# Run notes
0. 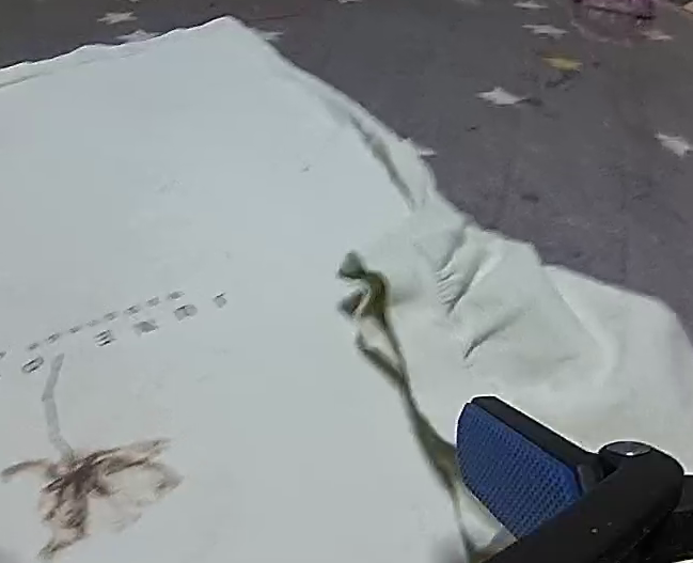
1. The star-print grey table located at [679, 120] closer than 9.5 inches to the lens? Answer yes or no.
no
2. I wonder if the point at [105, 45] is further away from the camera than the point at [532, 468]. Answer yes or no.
yes
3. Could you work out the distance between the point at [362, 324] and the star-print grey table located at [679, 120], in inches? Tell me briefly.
Around 10 inches.
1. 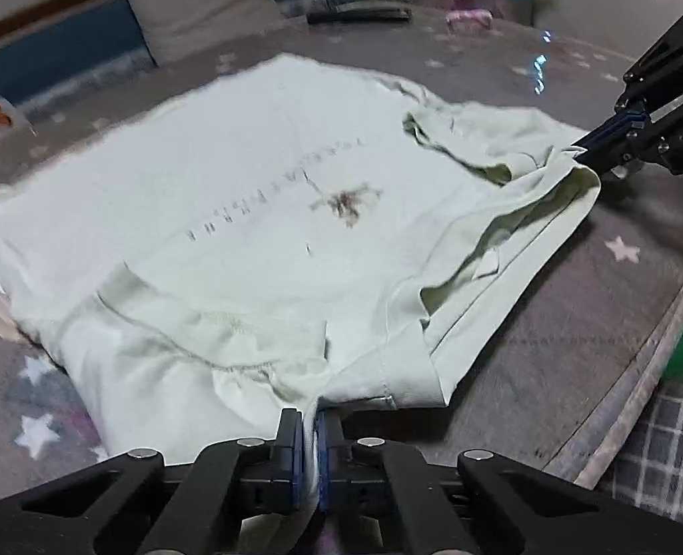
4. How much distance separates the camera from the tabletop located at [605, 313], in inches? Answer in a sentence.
It's roughly 9 inches from the lens.
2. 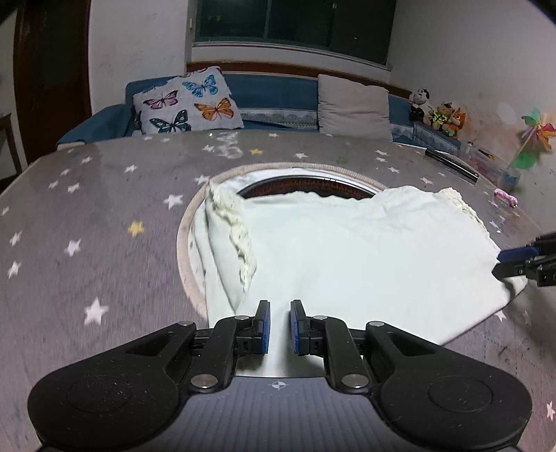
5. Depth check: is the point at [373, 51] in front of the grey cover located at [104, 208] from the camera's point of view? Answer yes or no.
no
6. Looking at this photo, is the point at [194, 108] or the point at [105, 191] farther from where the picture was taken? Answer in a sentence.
That would be the point at [194, 108].
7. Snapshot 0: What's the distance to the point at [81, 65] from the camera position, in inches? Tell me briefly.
Somewhere near 16 inches.
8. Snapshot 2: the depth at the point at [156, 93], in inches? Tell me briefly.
Roughly 49 inches.
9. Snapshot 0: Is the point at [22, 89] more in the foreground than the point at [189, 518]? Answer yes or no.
no
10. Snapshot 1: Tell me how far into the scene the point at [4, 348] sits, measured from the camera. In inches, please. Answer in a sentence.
I'd say 9 inches.
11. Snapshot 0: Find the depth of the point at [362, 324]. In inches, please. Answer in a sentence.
I'd say 10 inches.
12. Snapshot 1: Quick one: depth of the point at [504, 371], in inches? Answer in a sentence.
It's about 8 inches away.
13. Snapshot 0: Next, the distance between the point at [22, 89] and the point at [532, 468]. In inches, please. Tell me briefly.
14 inches
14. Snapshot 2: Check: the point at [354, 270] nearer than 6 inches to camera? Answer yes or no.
no
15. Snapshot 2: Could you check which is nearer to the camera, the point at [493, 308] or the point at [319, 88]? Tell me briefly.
Going with the point at [493, 308].
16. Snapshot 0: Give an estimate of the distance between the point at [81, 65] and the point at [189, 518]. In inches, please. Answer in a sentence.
It's about 12 inches.
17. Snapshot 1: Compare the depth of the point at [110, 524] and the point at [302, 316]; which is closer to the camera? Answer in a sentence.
The point at [110, 524] is closest.
